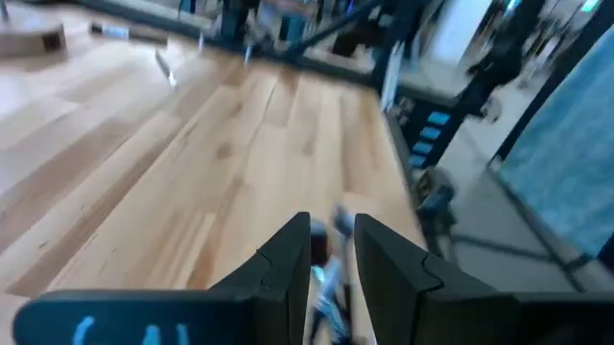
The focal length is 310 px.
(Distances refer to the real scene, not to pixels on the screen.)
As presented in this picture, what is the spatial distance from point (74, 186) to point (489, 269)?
74.95 inches

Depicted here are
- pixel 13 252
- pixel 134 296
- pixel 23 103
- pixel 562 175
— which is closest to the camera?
pixel 134 296

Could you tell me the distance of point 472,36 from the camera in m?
4.809

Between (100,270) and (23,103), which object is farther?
(23,103)

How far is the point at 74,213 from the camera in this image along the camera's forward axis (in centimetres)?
26.7

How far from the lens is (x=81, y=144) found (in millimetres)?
335

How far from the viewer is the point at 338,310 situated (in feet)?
0.578

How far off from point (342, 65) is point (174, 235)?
61.6 cm

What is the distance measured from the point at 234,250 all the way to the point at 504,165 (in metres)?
2.838

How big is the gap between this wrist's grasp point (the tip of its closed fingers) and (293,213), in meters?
0.233

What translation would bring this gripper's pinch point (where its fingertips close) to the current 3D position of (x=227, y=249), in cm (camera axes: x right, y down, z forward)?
(-8.4, 4.9, 17.1)

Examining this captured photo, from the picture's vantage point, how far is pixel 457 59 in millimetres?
5012

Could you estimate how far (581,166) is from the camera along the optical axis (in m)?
1.954

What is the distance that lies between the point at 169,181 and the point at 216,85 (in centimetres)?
27.0

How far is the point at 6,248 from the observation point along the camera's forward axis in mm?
229

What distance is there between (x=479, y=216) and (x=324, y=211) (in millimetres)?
2069

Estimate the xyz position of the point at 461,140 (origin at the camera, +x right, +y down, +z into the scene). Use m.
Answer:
(1.516, -0.344, 3.074)

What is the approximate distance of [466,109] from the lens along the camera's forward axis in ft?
2.502

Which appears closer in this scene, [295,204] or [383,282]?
[383,282]

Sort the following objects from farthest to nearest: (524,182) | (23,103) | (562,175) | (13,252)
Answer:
(524,182)
(562,175)
(23,103)
(13,252)

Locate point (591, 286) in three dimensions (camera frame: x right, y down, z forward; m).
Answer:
(1.612, 0.636, 1.757)

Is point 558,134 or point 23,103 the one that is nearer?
point 23,103

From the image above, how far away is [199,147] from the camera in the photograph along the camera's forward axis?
39.0 centimetres

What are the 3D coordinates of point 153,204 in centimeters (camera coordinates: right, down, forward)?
(-15.0, 2.9, 29.8)

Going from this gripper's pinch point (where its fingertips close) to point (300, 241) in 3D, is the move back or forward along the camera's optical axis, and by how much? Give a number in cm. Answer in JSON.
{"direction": "back", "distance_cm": 2.9}

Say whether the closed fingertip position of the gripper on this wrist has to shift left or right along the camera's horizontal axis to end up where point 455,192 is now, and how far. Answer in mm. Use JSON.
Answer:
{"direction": "right", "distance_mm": 160}

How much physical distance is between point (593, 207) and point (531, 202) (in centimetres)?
41.9
